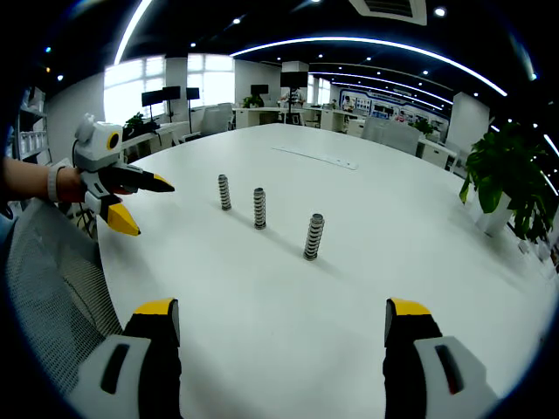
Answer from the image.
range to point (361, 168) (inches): 19.6
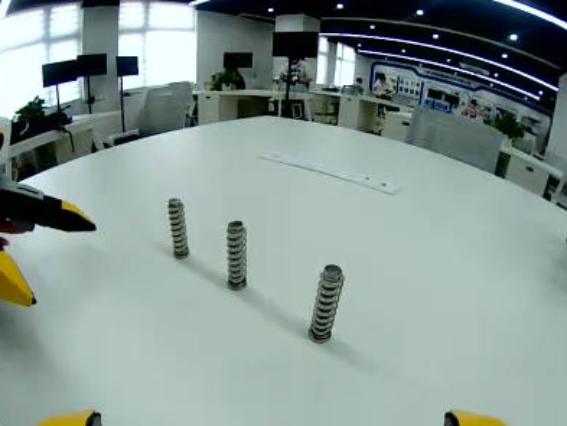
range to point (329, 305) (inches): 7.4
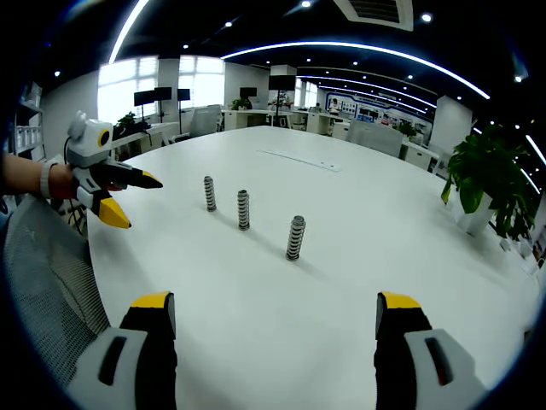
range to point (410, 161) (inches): 79.0
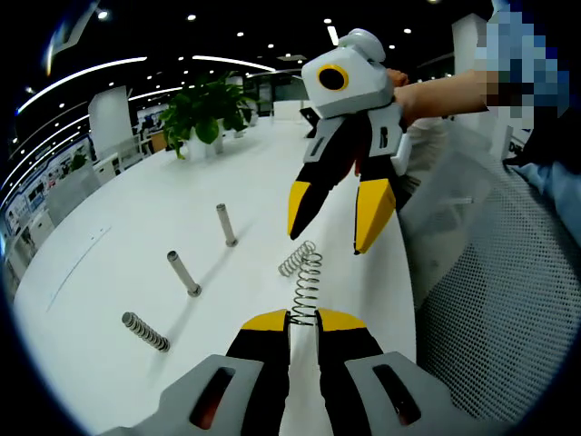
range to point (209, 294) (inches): 7.2
